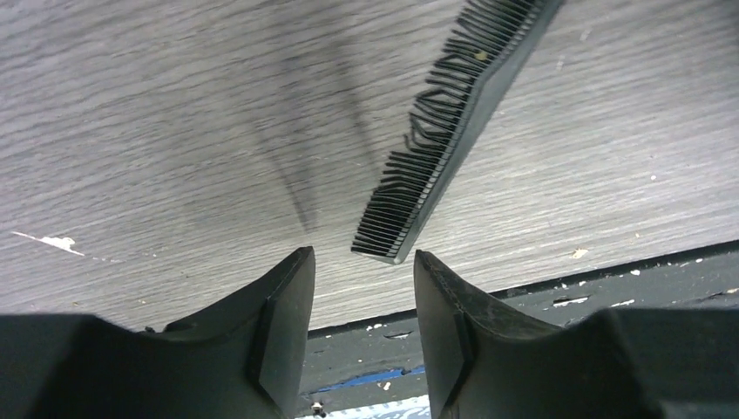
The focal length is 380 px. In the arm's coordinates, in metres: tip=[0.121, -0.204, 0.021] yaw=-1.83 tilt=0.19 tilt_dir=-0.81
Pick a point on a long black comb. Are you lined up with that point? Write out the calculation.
Long black comb: pixel (491, 44)
Going straight down, the gripper lands at: (359, 236)
Error right in the picture: about 0.038 m
Error up in the picture: about 0.077 m
Picture right, in the arm's axes = (cos(yaw), sin(yaw)) = (cos(-1.83), sin(-1.83)) = (-0.256, -0.967)
Picture up, in the arm's axes = (-sin(yaw), cos(yaw)) = (0.967, -0.256)
Move = error right * picture right + error up * picture up = 0.038 * (-0.256, -0.967) + 0.077 * (0.967, -0.256) = (0.065, -0.056) m
New position = tip + move = (0.121, -0.204) + (0.065, -0.056) = (0.186, -0.260) m
Distance to move = sqrt(0.065^2 + (-0.056)^2) = 0.086 m
Lined up (within 0.02 m)? 0.086 >= 0.02, so no
